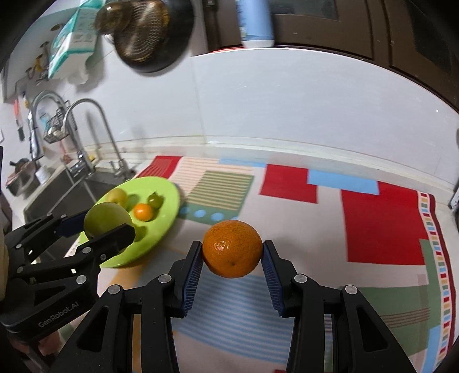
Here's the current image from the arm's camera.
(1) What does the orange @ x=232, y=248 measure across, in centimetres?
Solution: 3.9
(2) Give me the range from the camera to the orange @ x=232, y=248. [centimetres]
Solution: 10.1
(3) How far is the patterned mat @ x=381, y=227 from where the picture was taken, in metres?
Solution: 0.215
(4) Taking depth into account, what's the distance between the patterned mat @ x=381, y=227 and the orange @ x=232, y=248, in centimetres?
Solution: 27.7
